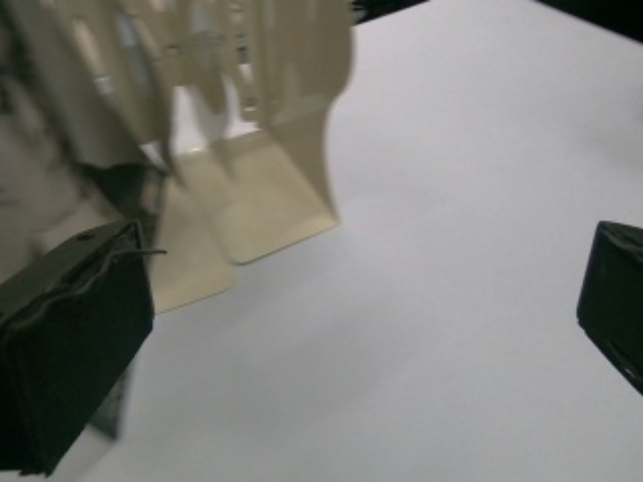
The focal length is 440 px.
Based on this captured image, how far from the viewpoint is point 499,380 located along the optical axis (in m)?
0.252

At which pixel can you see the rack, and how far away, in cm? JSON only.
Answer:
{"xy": [244, 151], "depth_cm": 38.2}

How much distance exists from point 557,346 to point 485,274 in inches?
2.52

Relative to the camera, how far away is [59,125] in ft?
0.785

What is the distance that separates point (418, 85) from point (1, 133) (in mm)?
377

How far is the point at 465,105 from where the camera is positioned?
434 mm

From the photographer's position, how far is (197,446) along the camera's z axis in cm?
23.0

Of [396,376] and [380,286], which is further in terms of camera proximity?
[380,286]

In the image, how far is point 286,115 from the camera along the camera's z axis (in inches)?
13.43

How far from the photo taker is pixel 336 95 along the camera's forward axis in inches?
10.32

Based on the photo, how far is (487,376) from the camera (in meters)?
0.254

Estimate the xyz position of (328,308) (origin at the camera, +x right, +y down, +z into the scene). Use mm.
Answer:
(5, 44, 284)

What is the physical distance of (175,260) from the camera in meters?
0.306

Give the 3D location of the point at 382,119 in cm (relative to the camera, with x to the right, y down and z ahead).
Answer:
(5.9, -11.7, 41.6)

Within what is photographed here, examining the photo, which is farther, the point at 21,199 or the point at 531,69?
the point at 531,69

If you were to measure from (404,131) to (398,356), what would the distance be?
0.225 meters

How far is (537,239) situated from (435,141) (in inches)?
5.18
